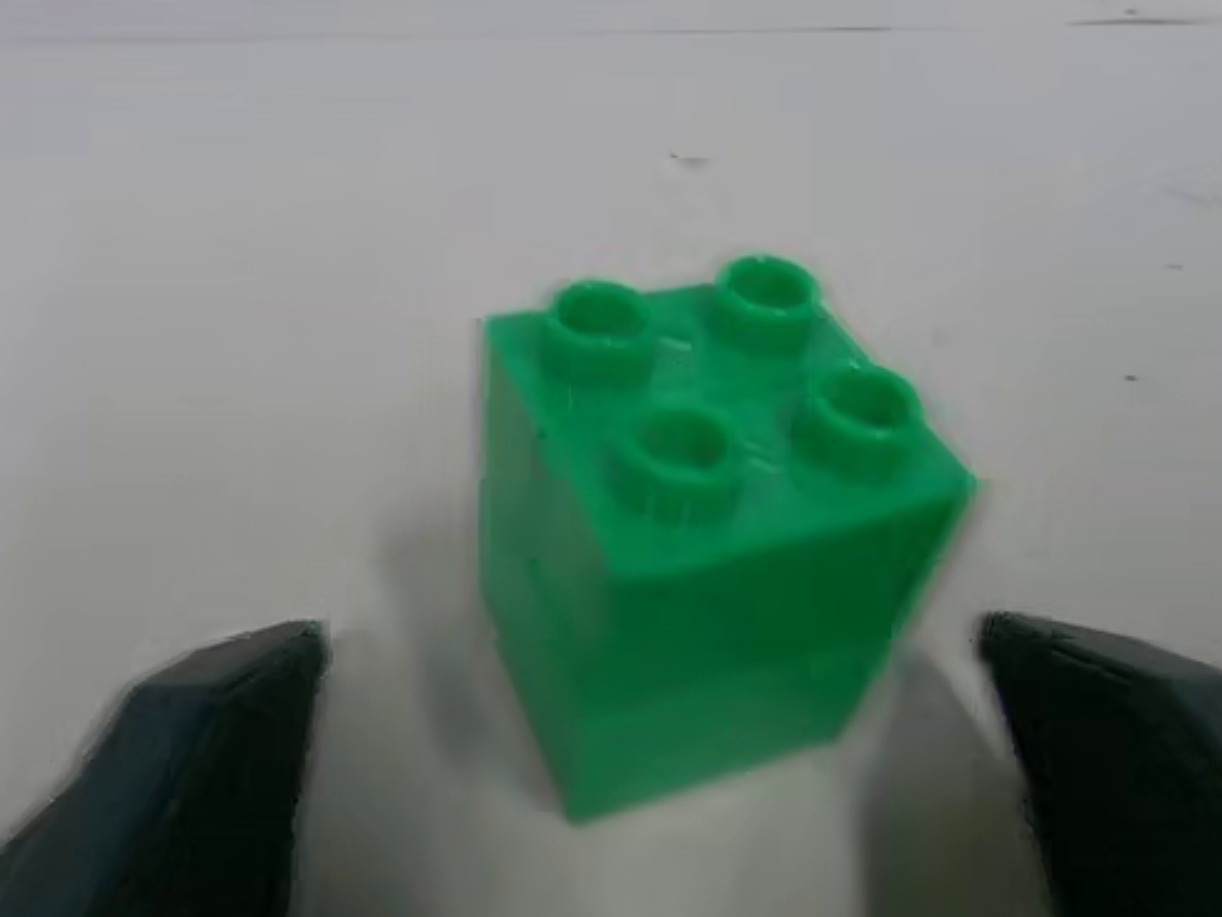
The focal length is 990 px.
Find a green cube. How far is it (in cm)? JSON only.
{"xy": [724, 499], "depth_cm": 7.3}
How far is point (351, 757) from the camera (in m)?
0.098
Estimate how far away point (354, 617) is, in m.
0.108
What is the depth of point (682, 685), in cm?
8.4
